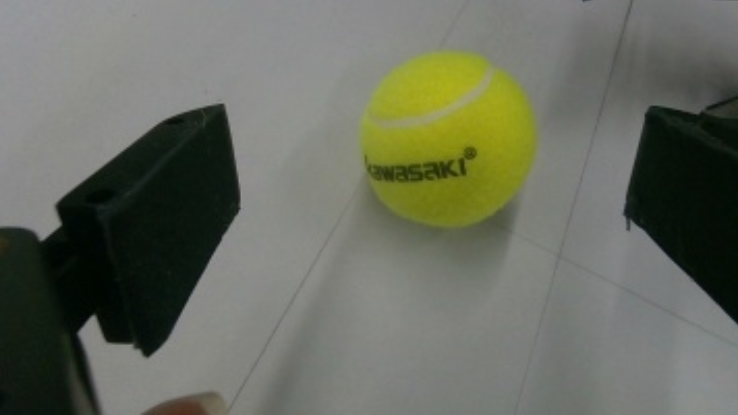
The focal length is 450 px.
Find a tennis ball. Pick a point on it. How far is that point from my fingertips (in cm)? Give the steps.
Where the fingertips would meet: at (424, 146), depth ~ 10.8 cm
Tennis ball: at (448, 121), depth ~ 14.6 cm
Ahead = object depth - fingertip depth = 14.6 - 10.8 = 3.8 cm
Right of the fingertips ~ 1.0 cm
Down from the fingertips ~ -1.0 cm
Distance = sqrt(ahead**2 + right**2 + down**2) = sqrt(3.8**2 + 1.0**2 + (-1.0)**2) = 4.1 cm
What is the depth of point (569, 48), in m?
0.265
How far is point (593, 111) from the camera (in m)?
0.245
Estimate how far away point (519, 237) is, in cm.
20.0
